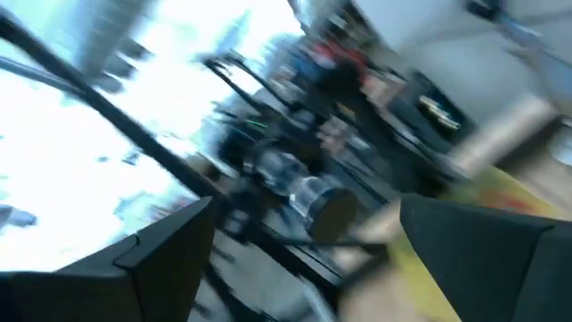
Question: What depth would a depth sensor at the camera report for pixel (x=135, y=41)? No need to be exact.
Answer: 3.2 metres

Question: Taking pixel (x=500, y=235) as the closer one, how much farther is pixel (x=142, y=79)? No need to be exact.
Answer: 3.2 metres

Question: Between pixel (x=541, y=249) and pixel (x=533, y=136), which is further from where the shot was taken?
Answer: pixel (x=533, y=136)

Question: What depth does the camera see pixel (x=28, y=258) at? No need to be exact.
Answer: 2.9 metres

